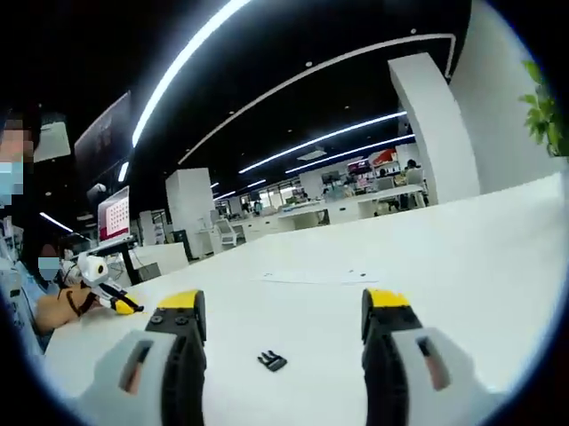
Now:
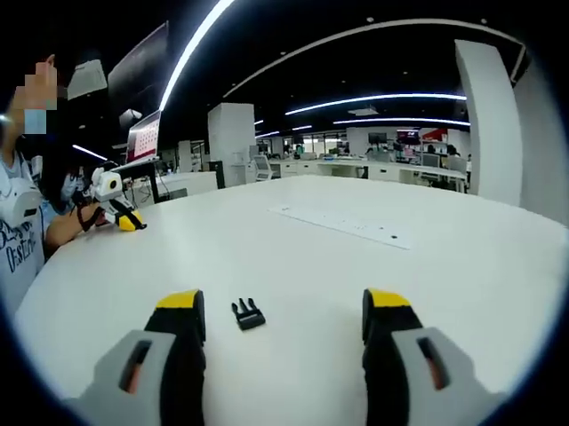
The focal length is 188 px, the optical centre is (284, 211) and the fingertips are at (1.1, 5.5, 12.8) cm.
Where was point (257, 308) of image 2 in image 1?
[278, 355]
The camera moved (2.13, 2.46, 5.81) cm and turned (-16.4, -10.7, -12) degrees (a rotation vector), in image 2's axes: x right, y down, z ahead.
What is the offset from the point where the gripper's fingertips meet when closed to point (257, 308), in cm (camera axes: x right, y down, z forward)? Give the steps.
In image 1: (278, 355)
Lens distortion: too large to triangulate
Depth ≈ 12.8 cm
Right of the camera ≈ -2.0 cm
Down from the camera ≈ 7.4 cm
From the fingertips = (right, down, depth) - fingertips = (-2.0, 7.4, 12.8) - (1.1, 5.5, 12.8) = (-3.1, 1.9, 0.0) cm
Would closing now pinch that exact spot? no
